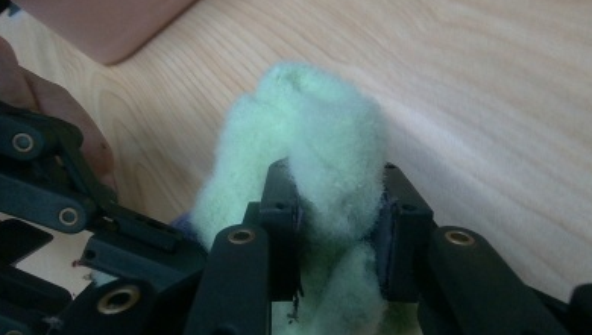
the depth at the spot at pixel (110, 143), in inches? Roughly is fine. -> 9 in
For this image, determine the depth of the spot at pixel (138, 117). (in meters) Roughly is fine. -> 0.22 m
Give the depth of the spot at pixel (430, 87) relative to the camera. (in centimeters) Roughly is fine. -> 16 cm
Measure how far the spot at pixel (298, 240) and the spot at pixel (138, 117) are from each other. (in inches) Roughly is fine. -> 7 in
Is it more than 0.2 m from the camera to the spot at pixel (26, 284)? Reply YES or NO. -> NO
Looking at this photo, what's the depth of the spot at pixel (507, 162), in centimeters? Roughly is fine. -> 13 cm
